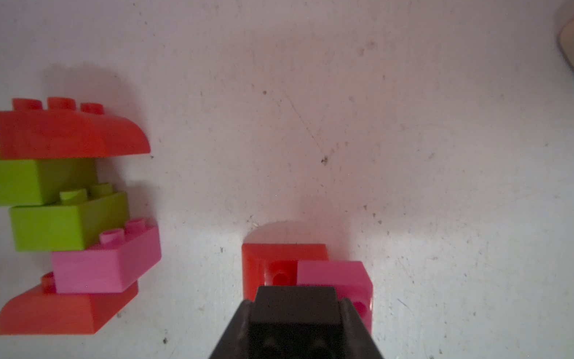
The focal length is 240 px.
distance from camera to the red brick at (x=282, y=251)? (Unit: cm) Approx. 13.1 centimetres.
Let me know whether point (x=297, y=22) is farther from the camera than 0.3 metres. No.
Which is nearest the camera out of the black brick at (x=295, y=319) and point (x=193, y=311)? The black brick at (x=295, y=319).
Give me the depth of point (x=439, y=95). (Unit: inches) Approx. 5.0 inches.
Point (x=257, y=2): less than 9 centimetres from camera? No.
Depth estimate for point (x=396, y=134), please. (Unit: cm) Approx. 13.1 centimetres.
